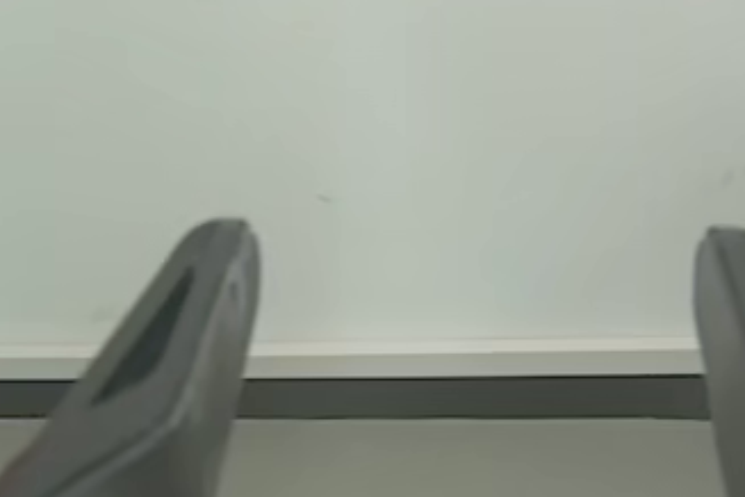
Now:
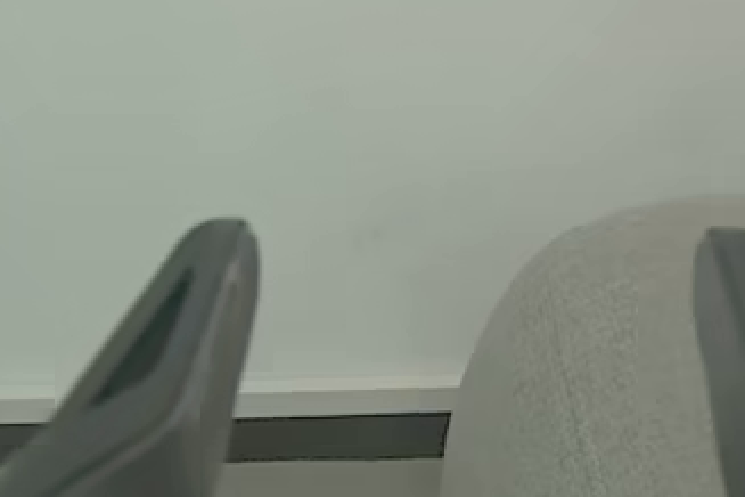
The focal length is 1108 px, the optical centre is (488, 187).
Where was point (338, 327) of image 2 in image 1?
[674, 285]
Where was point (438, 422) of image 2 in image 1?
out of view
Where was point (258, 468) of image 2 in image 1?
[594, 424]
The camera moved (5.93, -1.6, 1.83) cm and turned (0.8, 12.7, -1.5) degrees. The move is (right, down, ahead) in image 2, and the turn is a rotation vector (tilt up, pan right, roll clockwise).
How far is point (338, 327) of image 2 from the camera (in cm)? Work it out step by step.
In image 1: (674, 285)
Lens distortion: small
Corrected for the turn = (674, 285) rotated by (-0.8, -12.7, 1.5) degrees = (424, 301)
Shift in x = 424 − 338 = 86 px
Pixels from centre = 424 − 488 = -64 px
Depth = (focal length × move right − pixels from centre × move ahead) / shift = (1108 × 5.93 − (-64) × 1.83) / 86 = (6570.44 − (-117.12)) / 86 = 6687.56 / 86 = 77.8 cm
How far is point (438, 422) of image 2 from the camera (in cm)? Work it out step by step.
In image 1: out of view, so can't triangulate
Estimated depth ≈ 82.9 cm
